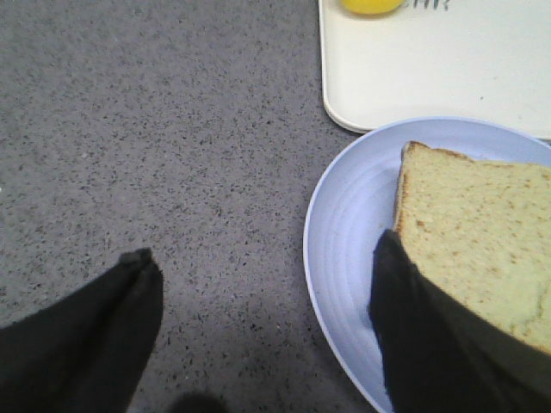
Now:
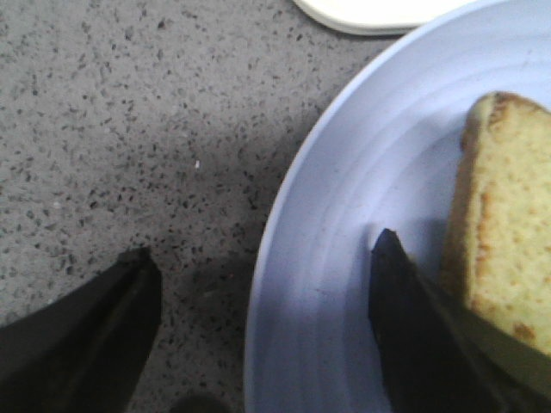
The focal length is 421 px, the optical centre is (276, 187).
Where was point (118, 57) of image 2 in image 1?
[247, 132]
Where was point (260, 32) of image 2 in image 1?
[313, 129]
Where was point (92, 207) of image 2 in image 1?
[229, 190]
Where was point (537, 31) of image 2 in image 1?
[439, 138]
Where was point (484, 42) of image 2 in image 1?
[414, 139]
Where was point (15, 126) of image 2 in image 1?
[198, 154]
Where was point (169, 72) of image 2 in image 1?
[269, 141]
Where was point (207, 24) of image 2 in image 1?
[289, 124]
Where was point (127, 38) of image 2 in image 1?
[252, 125]
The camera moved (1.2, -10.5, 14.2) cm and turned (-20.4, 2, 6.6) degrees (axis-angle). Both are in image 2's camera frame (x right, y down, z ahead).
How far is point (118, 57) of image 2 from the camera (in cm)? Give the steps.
In image 1: (247, 132)
Lens distortion: small
Corrected for the turn = (247, 132) rotated by (20.4, -2, -6.6) degrees = (211, -30)
Shift in x = 211 - 118 = 93 px
Pixels from centre = 211 - 276 = -65 px
Depth = (focal length × move right - pixels from centre × move ahead) / shift = (421 × 1.2 - (-65) × 14.2) / 93 = (505.2 - (-923)) / 93 = 1428.2 / 93 = 15.4 cm
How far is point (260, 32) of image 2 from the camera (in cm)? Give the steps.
In image 1: (313, 129)
Lens distortion: small
Corrected for the turn = (313, 129) rotated by (20.4, -2, -6.6) degrees = (285, -42)
Shift in y = -42 - 32 = -74 px
Pixels from centre = -42 - 187 = -229 px
Depth = (focal length × move down - pixels from centre × move ahead) / shift = (421 × (-10.5) - (-229) × 14.2) / (-74) = (-4420.5 - (-3251.8)) / (-74) = -1168.7 / (-74) = 15.8 cm
